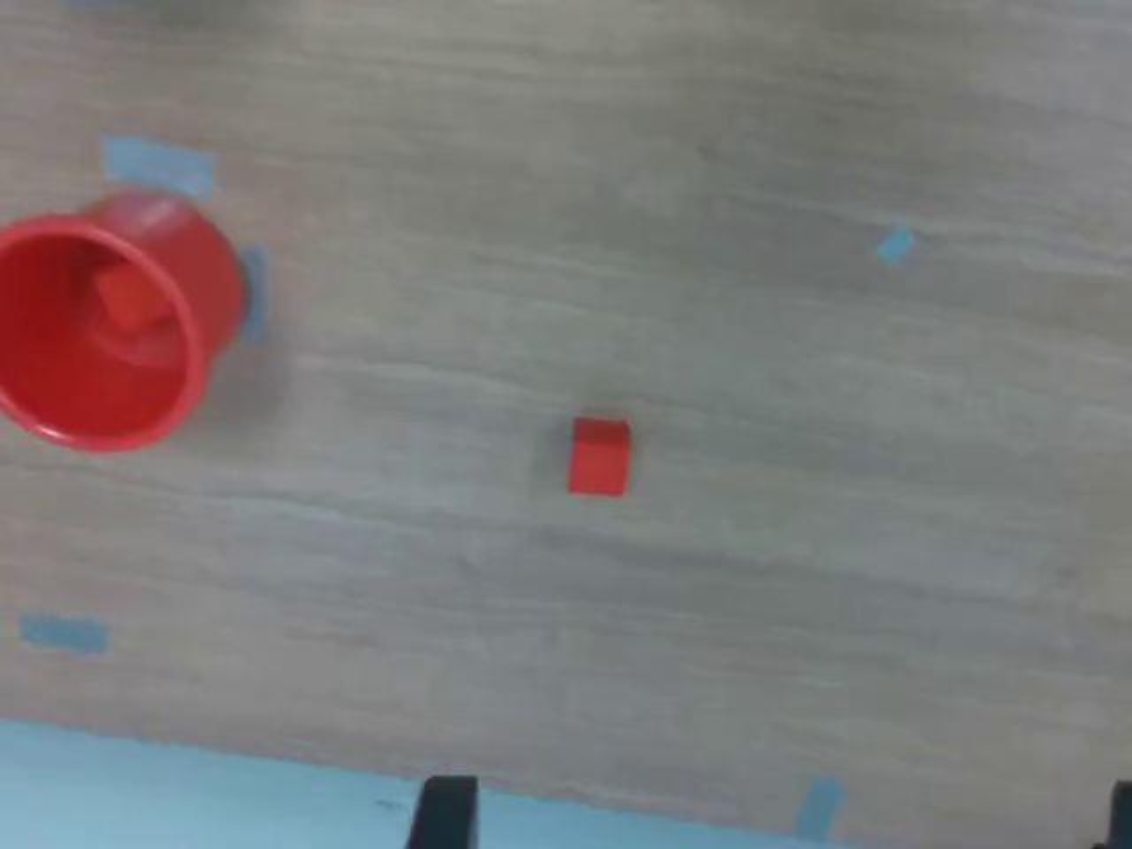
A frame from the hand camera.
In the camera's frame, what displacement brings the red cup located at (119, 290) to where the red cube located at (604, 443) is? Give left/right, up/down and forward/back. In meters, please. Right 0.197 m, down 0.062 m and forward 0.030 m.
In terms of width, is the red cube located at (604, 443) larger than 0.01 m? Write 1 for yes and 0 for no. 1
